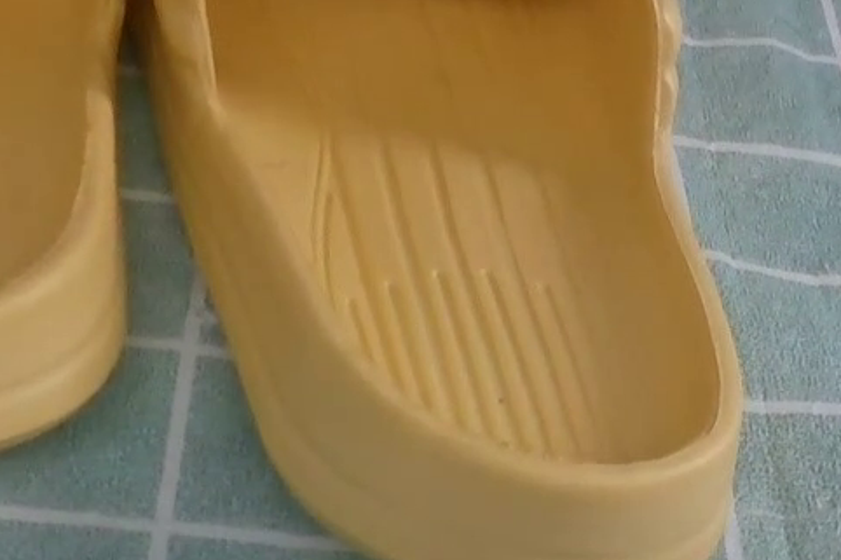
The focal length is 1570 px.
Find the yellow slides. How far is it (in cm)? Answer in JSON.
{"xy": [435, 262], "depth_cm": 27.8}
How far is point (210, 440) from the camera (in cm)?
25.9
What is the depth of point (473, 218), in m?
0.288
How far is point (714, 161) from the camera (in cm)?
33.2
